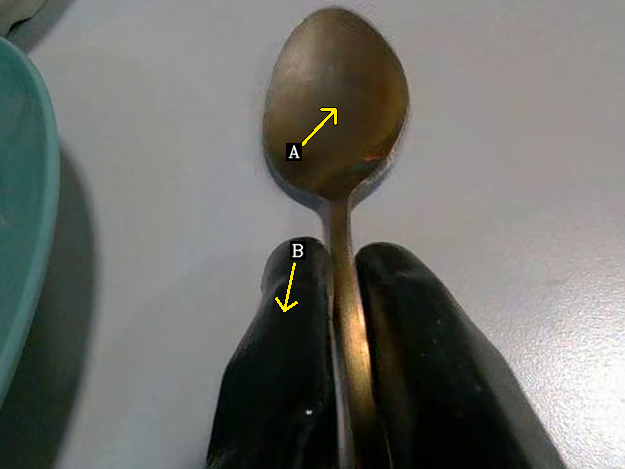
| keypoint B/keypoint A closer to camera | Keypoint B |
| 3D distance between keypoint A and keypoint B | 66 mm |
